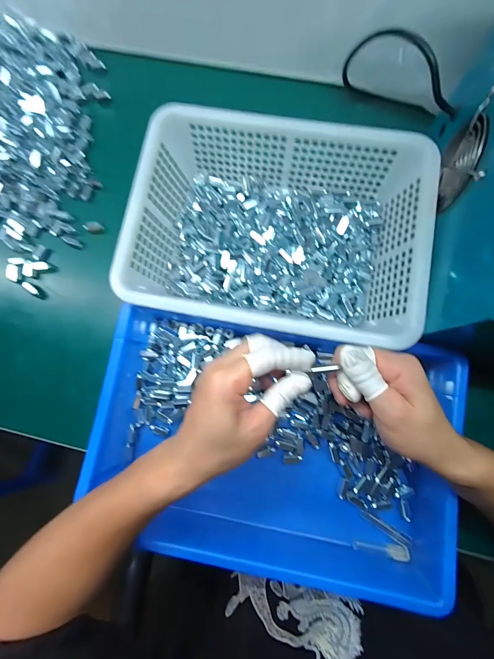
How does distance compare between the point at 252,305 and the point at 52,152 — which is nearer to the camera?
the point at 252,305

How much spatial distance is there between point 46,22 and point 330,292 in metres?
0.585

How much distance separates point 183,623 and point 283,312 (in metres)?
0.504

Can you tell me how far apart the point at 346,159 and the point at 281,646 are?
0.480 meters

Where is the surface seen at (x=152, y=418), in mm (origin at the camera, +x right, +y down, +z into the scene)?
(-117, 110, 346)

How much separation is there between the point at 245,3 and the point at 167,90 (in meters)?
0.156

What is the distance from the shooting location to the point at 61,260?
0.396 meters

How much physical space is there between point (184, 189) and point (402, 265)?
29.0 centimetres

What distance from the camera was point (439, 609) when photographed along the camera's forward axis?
0.820 ft

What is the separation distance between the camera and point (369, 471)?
0.322 metres

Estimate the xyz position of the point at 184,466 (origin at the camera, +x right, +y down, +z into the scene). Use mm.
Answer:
(-47, 103, 211)

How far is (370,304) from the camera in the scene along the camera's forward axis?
346 millimetres

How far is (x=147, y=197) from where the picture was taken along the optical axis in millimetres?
316

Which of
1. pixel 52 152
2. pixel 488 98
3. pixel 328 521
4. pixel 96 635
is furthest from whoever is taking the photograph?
pixel 52 152

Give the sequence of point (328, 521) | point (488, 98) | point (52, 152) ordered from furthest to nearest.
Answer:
point (52, 152) → point (328, 521) → point (488, 98)

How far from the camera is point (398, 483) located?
1.056 ft

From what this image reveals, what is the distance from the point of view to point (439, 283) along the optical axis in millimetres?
279

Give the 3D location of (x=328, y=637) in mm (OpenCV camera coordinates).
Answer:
(66, 251, 228)

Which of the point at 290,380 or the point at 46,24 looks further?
the point at 46,24

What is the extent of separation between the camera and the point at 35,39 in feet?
1.368

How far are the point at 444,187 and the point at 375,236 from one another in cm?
8.3

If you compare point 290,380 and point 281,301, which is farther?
point 281,301

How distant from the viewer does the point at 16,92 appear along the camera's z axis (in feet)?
1.320
